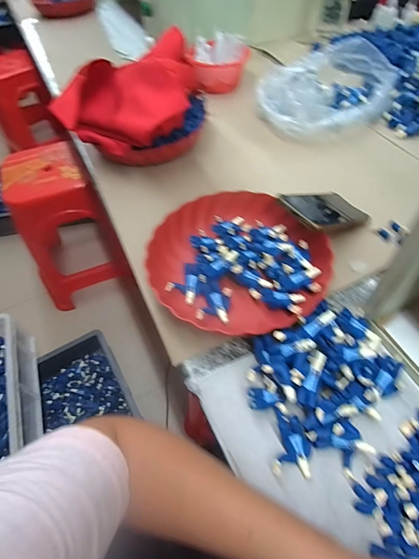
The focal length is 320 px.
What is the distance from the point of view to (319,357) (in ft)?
1.110

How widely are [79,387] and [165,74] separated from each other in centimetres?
88.8

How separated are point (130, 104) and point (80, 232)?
43.99 inches

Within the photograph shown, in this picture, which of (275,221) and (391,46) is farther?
(391,46)

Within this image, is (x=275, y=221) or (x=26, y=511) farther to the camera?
(x=275, y=221)

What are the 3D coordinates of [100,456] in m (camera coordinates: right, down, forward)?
(-0.079, 0.129, 0.231)

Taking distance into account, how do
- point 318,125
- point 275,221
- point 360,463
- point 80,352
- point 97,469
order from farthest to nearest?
point 80,352 → point 318,125 → point 275,221 → point 360,463 → point 97,469

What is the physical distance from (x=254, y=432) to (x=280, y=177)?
0.525m

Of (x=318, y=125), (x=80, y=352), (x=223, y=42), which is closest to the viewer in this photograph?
(x=318, y=125)

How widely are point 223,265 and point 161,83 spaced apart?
1.093 ft

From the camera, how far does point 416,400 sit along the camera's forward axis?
34.6 cm

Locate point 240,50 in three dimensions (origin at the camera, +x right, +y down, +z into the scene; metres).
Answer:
(0.072, -0.521, 0.753)

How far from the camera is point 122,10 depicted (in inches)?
45.85

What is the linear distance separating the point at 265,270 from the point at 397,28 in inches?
32.50

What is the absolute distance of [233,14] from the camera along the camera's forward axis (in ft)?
3.147

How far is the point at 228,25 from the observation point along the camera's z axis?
98.3cm

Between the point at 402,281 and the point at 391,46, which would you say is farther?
the point at 391,46

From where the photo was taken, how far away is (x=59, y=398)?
3.335 feet

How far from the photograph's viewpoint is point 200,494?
22.9 centimetres

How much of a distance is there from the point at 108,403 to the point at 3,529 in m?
0.901

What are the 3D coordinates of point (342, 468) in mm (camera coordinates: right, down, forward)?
(135, 192, 315)

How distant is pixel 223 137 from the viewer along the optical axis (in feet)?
2.219

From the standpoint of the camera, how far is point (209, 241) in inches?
18.99
